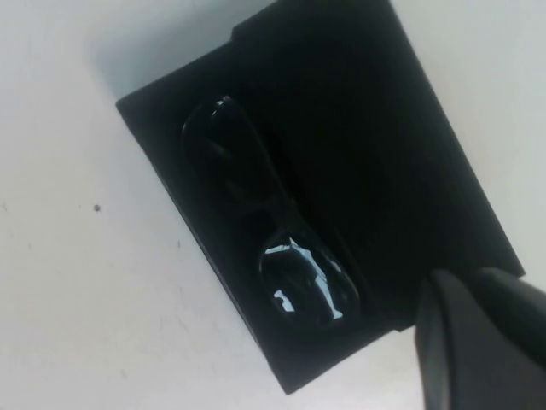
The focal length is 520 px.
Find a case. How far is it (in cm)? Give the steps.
Pixel: (368, 145)
Edge pixels: (238, 26), (393, 329)
Apparent span = √((393 − 238)² + (329 − 26)²) = 340 px
Actual span ≈ 16.8 cm
Depth = focal length × actual span ÷ apparent span = 520 × 16.8 ÷ 340 = 25.7 cm
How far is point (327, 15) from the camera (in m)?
0.241
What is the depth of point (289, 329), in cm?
25.8
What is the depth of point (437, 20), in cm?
29.5
